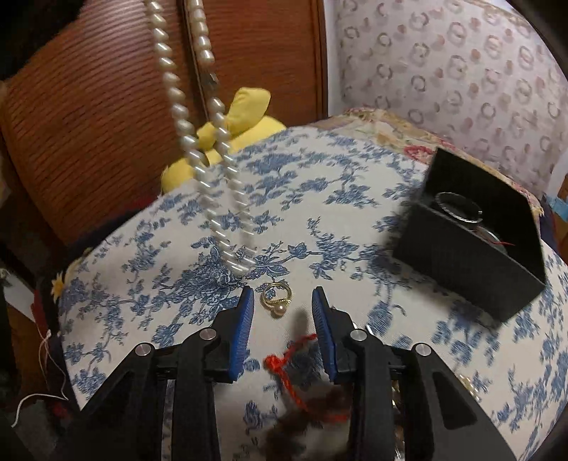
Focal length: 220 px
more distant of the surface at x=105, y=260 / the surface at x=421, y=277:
The surface at x=105, y=260.
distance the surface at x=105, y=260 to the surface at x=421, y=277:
314 millimetres.
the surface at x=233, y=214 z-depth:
214 millimetres.
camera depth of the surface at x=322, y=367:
114 millimetres.
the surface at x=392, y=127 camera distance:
993 millimetres.
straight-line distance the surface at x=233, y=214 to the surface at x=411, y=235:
162 millimetres.
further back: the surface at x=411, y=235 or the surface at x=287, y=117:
The surface at x=287, y=117.
